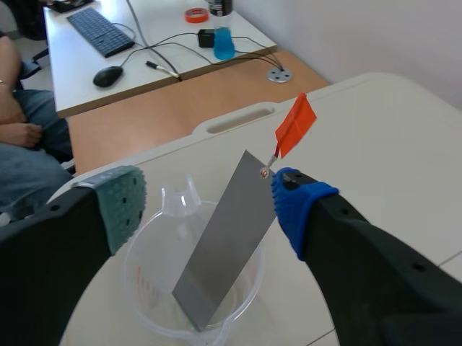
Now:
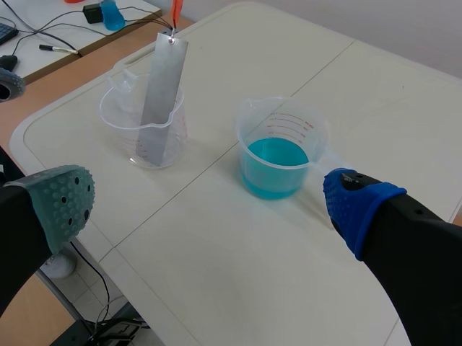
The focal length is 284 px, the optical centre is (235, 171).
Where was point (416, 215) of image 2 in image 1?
on the gripper
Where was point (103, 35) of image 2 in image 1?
[209, 63]
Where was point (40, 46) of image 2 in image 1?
[147, 62]
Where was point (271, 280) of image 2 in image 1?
out of view
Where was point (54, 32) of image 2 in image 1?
[164, 50]
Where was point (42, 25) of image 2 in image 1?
[157, 41]
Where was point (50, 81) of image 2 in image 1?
[142, 101]
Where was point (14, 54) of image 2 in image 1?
[122, 65]
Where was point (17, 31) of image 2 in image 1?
[133, 43]
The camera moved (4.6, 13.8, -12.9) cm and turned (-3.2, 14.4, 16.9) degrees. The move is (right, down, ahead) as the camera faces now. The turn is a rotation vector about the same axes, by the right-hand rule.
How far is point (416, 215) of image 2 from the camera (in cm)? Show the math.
Match in image 1: it moves with the camera, so can't triangulate
Estimated depth ≈ 7.6 cm
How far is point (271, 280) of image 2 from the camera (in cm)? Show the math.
Match in image 1: out of view, so can't triangulate
Estimated depth ≈ 27.9 cm
